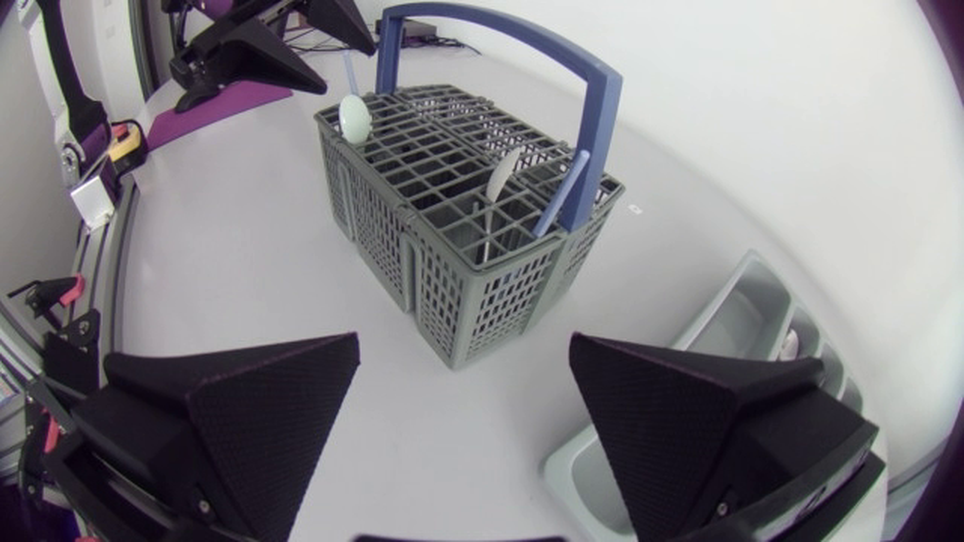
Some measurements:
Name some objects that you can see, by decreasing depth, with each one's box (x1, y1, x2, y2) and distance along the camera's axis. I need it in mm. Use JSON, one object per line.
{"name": "purple mat", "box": [148, 81, 292, 151], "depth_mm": 580}
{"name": "white plastic spoon", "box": [339, 51, 372, 145], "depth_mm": 215}
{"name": "white plastic spoon", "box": [482, 148, 523, 263], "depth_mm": 183}

